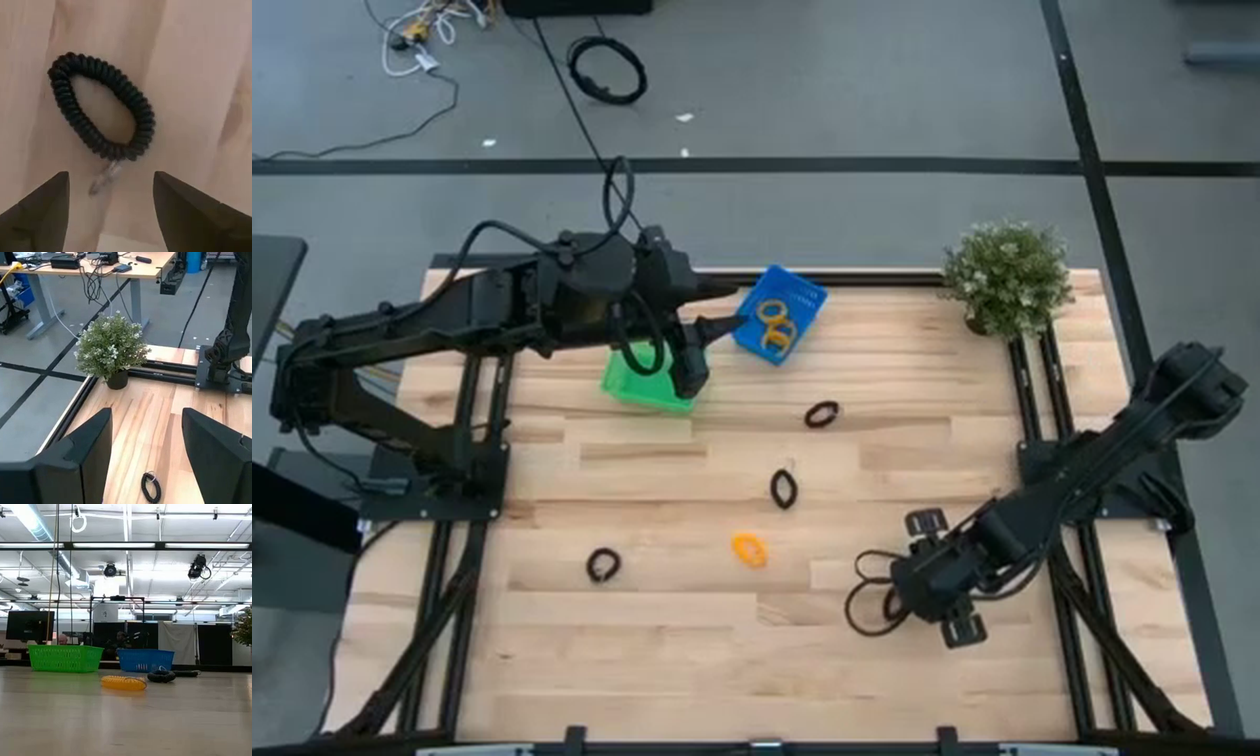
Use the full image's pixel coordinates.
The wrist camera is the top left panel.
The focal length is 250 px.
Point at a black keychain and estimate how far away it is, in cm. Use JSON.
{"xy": [101, 107], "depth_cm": 12.6}
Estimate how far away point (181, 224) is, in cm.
8.0
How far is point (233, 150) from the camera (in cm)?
12.2
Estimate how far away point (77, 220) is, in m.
0.14
